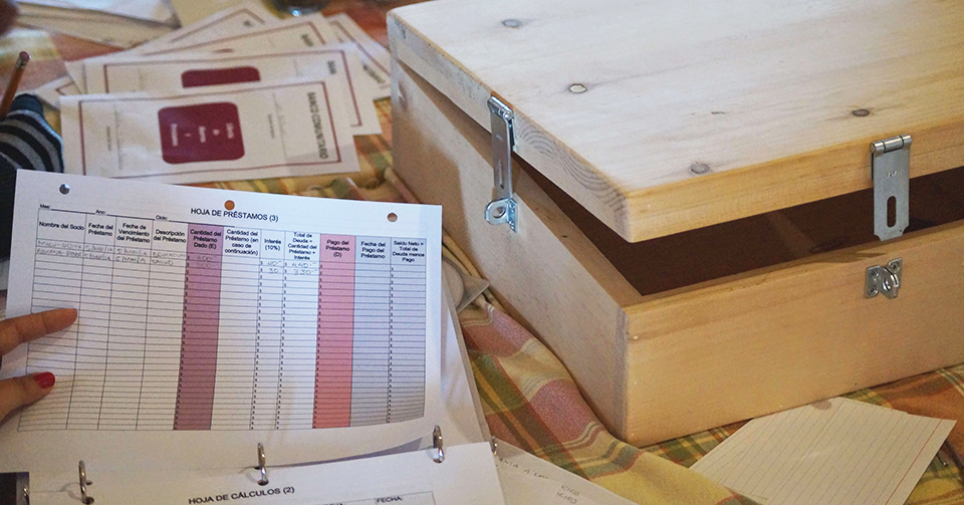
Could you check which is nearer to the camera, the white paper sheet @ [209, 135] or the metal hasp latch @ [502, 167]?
The metal hasp latch.
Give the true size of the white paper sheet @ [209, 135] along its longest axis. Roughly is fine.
~23 cm.
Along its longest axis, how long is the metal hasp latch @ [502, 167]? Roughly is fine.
~8 cm.
